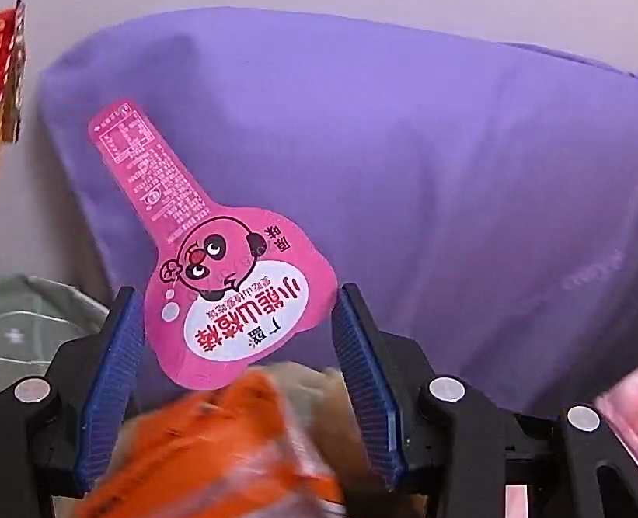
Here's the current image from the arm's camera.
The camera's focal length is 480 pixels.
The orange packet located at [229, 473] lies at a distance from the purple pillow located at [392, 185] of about 23.4 cm.
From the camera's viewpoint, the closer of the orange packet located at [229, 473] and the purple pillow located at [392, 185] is the orange packet.
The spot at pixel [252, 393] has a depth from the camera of 23.9 cm.
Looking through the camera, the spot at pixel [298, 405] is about 26.0 cm away.
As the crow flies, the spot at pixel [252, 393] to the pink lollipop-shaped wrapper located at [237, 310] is 14.2 cm.
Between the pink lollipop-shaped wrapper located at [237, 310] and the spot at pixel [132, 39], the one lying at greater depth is the spot at pixel [132, 39].
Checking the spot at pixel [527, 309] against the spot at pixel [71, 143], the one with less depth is the spot at pixel [71, 143].
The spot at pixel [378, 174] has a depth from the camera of 35.2 cm.
